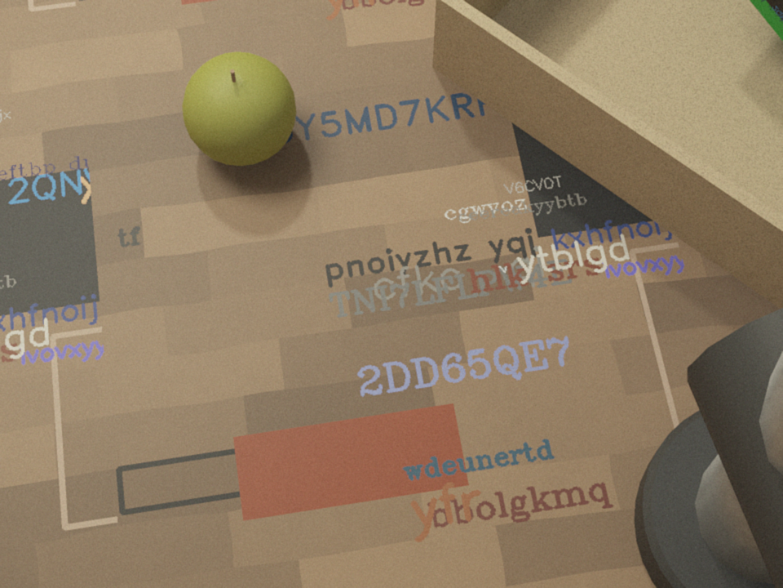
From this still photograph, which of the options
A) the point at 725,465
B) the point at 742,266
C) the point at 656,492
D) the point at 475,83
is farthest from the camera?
the point at 475,83

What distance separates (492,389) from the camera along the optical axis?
778 millimetres

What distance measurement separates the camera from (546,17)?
87.7 centimetres

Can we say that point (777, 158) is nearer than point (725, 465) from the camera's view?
No

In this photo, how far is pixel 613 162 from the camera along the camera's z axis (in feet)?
2.629

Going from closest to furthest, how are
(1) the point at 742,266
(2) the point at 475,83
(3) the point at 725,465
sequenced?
(3) the point at 725,465 → (1) the point at 742,266 → (2) the point at 475,83

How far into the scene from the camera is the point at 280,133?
2.630 feet

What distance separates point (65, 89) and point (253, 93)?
14.7cm

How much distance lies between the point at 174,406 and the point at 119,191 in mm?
145

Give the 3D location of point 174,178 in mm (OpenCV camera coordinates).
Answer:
(-134, -71, 832)

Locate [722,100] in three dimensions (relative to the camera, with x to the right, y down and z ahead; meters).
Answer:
(0.209, -0.122, 0.852)

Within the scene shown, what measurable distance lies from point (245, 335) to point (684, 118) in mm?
307

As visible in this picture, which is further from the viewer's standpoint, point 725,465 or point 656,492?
point 656,492

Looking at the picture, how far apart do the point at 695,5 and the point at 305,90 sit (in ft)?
0.858

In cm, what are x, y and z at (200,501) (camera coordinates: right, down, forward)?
(-10.7, 11.6, 75.1)

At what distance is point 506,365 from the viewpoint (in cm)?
78.4

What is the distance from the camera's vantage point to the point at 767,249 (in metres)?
0.759

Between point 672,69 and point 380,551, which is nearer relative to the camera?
point 380,551

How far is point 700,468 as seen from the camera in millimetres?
723

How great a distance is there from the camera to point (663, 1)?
0.883 metres

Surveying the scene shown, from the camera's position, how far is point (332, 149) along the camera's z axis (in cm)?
84.1

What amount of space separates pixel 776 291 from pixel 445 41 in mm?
249

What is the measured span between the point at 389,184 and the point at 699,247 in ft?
0.629
